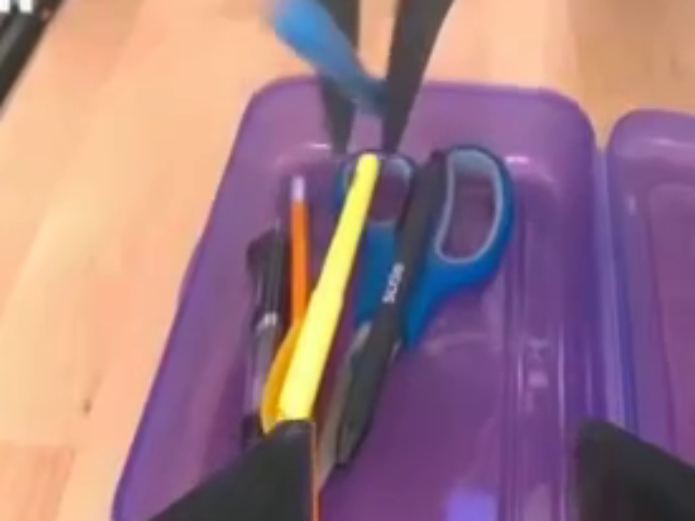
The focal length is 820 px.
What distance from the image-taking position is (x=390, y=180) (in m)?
0.35

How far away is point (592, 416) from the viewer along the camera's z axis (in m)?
0.28

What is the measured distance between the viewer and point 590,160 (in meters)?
0.33

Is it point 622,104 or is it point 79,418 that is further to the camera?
point 622,104

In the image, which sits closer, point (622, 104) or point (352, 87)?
point (352, 87)

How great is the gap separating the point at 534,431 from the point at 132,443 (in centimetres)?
13.2

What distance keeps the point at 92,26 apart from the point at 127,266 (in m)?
0.18

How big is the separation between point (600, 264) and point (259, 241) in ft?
0.43

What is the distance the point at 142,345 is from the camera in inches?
12.10

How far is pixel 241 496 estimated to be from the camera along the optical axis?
0.08 metres

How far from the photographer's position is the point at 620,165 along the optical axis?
1.123ft

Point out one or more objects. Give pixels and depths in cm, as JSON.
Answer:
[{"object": "yellow pencil", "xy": [329, 294], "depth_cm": 29.3}]

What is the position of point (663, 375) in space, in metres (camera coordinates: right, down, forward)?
(0.113, 0.041, 0.286)

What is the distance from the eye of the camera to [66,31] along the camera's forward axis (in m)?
0.45

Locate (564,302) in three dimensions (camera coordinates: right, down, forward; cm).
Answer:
(8.3, 1.6, 31.1)

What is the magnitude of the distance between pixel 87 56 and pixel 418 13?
0.27 meters

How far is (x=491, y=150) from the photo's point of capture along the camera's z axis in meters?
0.34

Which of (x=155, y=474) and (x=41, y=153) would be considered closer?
(x=155, y=474)
